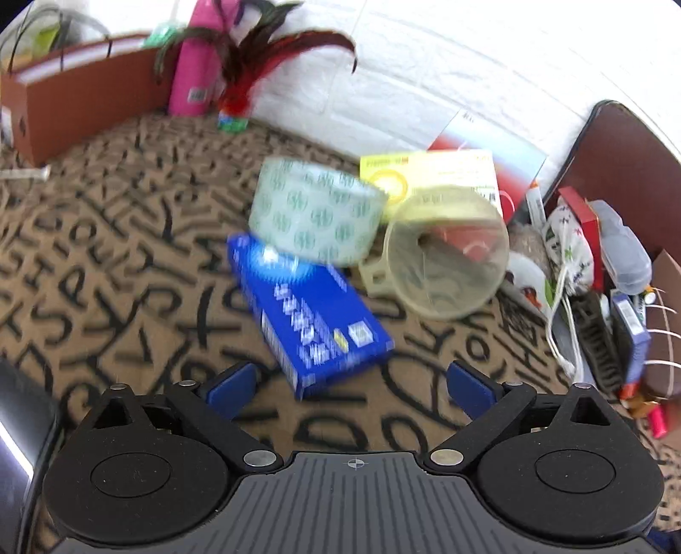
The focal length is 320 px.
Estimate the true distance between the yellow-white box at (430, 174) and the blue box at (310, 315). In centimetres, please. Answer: 16.4
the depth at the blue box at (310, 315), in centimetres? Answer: 16.4
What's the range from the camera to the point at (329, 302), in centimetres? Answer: 17.4
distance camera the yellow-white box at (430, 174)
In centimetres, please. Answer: 25.0
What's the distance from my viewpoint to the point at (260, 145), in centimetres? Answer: 33.7
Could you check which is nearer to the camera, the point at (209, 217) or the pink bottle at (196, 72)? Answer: point at (209, 217)
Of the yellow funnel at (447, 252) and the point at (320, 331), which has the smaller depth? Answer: point at (320, 331)
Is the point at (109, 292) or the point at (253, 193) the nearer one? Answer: point at (109, 292)
